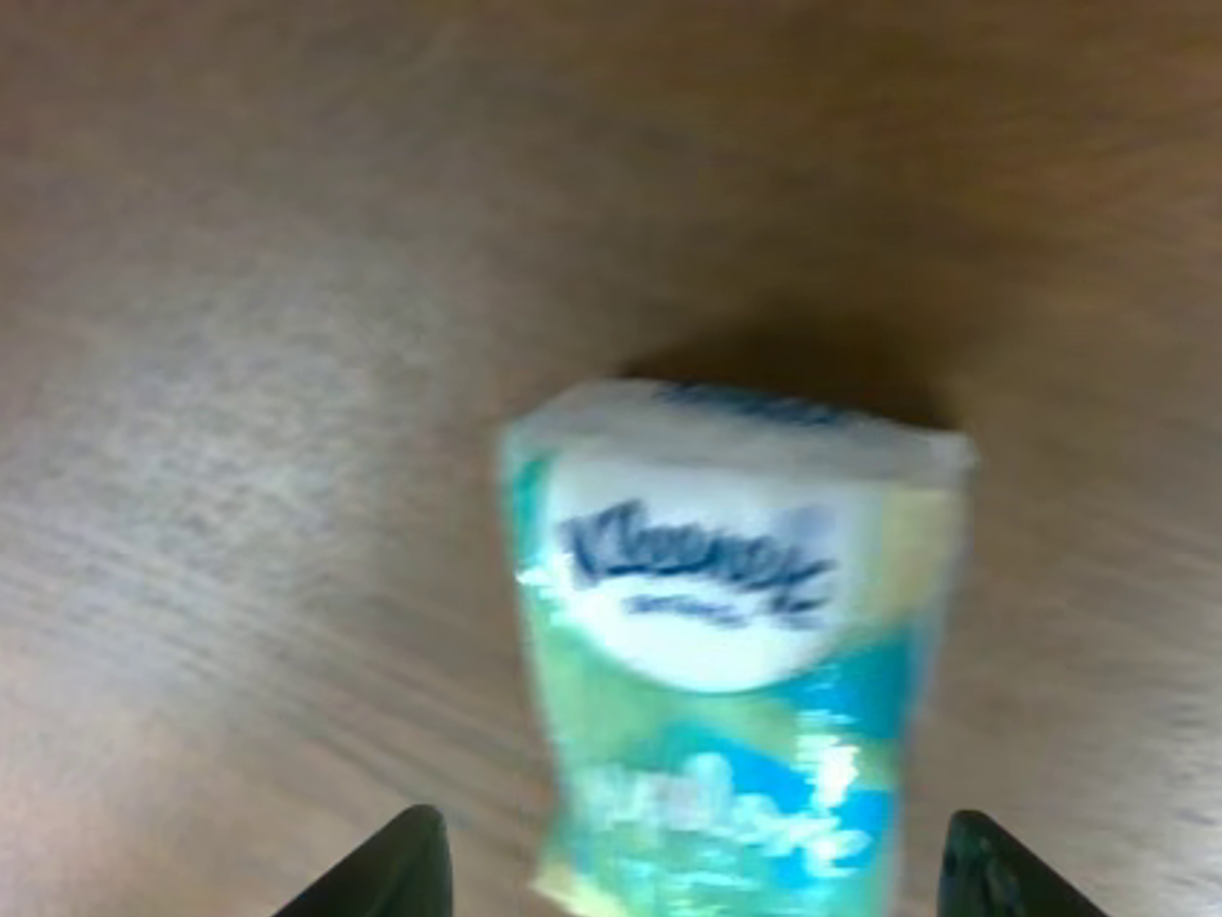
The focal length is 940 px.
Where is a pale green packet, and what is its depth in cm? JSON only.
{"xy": [739, 520], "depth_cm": 9.5}
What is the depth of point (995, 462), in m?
0.12
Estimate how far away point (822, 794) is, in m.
0.10
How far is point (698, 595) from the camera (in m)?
0.10
